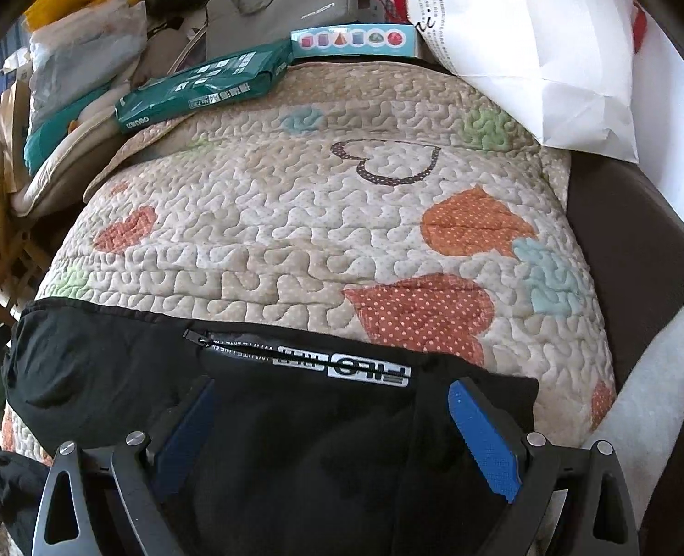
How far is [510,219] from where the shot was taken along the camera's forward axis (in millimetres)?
222

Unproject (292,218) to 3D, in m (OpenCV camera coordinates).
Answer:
(-0.041, -0.051, 0.233)

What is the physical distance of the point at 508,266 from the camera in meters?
0.19

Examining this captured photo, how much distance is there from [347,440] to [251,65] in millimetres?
442

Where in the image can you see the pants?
(110, 371)

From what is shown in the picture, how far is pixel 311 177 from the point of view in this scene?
264mm

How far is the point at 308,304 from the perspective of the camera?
188 mm

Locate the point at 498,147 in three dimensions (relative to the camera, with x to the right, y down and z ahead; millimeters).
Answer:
(208, -177, 308)

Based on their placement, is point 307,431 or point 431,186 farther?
point 431,186

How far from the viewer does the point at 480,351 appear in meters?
0.16

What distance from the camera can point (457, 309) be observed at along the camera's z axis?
0.18 m

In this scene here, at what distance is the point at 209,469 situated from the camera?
0.12 m

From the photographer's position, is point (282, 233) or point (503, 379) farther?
point (282, 233)

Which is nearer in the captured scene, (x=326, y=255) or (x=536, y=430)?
(x=536, y=430)

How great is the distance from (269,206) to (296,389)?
0.16 metres

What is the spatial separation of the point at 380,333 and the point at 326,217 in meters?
0.11

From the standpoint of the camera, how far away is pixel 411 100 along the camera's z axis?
0.31 meters

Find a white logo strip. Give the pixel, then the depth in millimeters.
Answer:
[343,368], 151 millimeters

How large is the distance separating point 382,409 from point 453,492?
2.34 inches
